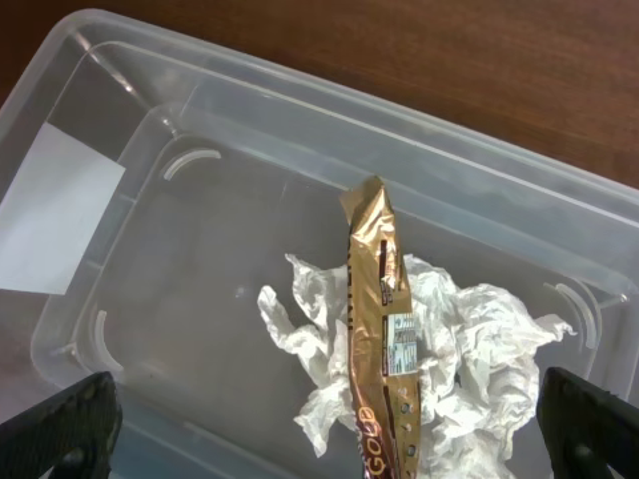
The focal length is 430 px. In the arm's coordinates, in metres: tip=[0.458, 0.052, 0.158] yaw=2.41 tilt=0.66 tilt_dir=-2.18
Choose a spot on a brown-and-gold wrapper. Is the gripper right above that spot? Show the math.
Brown-and-gold wrapper: pixel (382, 338)
Spot straight below the gripper: (351, 359)
Error right in the picture ~ 0.015 m
Error up in the picture ~ 0.009 m
Picture right, in the arm's axes = (cos(yaw), sin(yaw)) = (cos(2.41), sin(2.41)) = (-0.744, 0.668)
Picture up, in the arm's axes = (-sin(yaw), cos(yaw)) = (-0.668, -0.744)
Move = error right * picture right + error up * picture up = 0.015 * (-0.744, 0.668) + 0.009 * (-0.668, -0.744) = (-0.017, 0.003) m
Goal = tip + move = (0.458, 0.052) + (-0.017, 0.003) = (0.441, 0.055) m
Distance to move = sqrt((-0.017)**2 + 0.003**2) = 0.017 m
Lined up (within 0.02 m)? 0.017 < 0.02, so yes
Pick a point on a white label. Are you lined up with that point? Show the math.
White label: pixel (36, 238)
Spot straight below the gripper: (351, 359)
Error right in the picture ~ -0.158 m
Error up in the picture ~ 0.057 m
Picture right, in the arm's axes = (cos(yaw), sin(yaw)) = (cos(2.41), sin(2.41)) = (-0.744, 0.668)
Picture up, in the arm's axes = (-sin(yaw), cos(yaw)) = (-0.668, -0.744)
Move = error right * picture right + error up * picture up = -0.158 * (-0.744, 0.668) + 0.057 * (-0.668, -0.744) = (0.079, -0.148) m
Goal = tip + move = (0.458, 0.052) + (0.079, -0.148) = (0.537, -0.096) m
Distance to move = sqrt(0.079**2 + (-0.148)**2) = 0.168 m
Lined up (within 0.02 m)? 0.168 >= 0.02, so no
